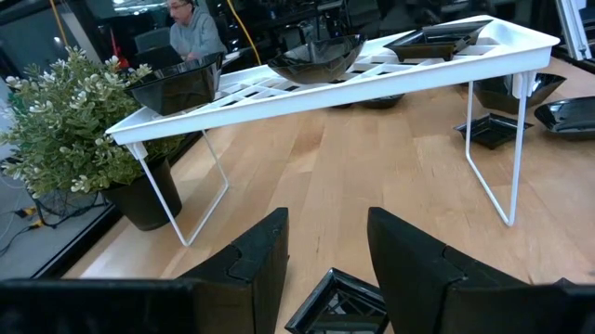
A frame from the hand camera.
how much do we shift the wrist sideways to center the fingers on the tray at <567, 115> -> Right 291mm
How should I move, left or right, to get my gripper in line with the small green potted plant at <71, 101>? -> Left
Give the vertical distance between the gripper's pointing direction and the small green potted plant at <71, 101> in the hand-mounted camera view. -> Up 20mm
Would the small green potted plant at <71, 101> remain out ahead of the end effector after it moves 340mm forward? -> No
